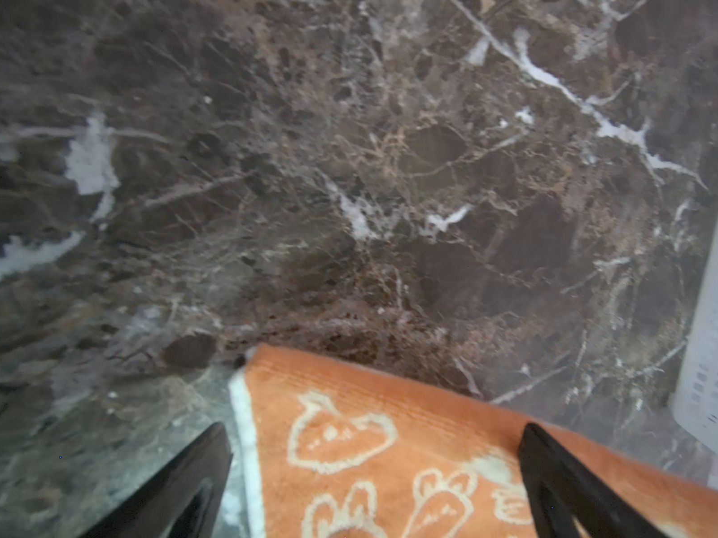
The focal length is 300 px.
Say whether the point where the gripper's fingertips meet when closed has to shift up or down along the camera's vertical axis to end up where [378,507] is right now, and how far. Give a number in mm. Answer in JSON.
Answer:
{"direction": "down", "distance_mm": 64}

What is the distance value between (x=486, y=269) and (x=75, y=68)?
6.93 inches

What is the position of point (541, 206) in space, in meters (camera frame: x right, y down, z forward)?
(0.108, -0.035, 0.174)

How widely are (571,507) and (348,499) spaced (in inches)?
4.33

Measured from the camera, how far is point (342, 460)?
0.139 meters

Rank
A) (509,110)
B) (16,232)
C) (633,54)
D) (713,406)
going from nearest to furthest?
(16,232), (509,110), (633,54), (713,406)

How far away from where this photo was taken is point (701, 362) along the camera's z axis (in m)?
0.281

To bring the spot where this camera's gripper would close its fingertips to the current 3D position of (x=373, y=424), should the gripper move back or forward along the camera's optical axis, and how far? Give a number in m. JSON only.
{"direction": "forward", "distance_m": 0.017}

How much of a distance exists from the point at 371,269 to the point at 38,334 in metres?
0.111

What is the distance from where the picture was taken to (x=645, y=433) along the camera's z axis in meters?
0.302

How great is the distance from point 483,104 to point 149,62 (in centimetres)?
13.4

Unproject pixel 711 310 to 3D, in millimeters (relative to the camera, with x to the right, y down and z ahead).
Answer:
(337, 36, 273)

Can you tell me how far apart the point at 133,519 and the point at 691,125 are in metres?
0.381

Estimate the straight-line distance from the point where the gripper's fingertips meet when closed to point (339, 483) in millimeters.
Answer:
66

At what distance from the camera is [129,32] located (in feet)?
0.295

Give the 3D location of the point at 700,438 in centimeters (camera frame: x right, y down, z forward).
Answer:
(33.8, 15.6, 28.3)

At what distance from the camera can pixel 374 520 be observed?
0.157 metres

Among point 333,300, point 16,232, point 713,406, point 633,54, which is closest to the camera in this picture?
point 16,232

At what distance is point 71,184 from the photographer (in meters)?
0.091

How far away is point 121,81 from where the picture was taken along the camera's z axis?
0.091 m

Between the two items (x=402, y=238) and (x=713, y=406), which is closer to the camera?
(x=402, y=238)

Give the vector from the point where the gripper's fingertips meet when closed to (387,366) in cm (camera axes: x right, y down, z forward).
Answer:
(1.1, -0.5, 5.5)

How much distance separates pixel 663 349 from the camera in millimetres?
281

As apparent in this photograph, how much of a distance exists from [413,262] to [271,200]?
0.069 m

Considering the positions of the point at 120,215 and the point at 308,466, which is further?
the point at 308,466

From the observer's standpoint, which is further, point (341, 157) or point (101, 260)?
point (341, 157)

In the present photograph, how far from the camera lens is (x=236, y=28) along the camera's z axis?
0.327ft
